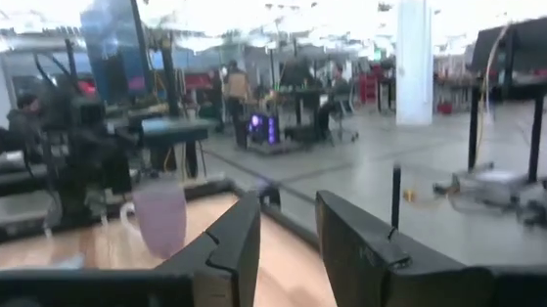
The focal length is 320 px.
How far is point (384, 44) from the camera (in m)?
5.660
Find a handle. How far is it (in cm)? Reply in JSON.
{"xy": [126, 225], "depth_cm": 66.8}
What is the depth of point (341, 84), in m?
5.730
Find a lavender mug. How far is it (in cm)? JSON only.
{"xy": [157, 205], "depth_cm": 51.9}
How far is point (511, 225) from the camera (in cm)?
229.6
